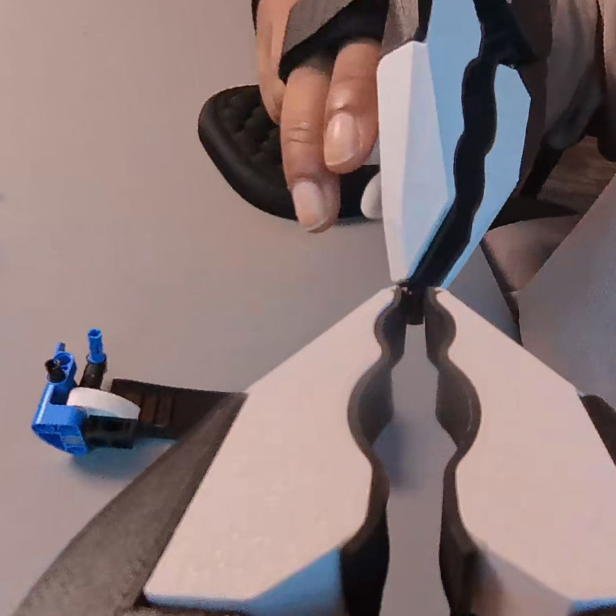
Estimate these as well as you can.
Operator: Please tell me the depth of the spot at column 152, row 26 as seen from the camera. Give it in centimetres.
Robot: It's 47.5 centimetres away.
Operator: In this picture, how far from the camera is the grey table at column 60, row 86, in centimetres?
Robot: 39.6 centimetres or so.
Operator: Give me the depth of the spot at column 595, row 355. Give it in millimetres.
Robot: Depth: 248 millimetres.
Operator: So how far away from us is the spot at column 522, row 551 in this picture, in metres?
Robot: I'd say 0.063 metres.
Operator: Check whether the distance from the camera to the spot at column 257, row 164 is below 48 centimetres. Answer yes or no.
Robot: Yes.
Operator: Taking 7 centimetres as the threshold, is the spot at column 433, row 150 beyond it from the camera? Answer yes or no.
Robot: Yes.
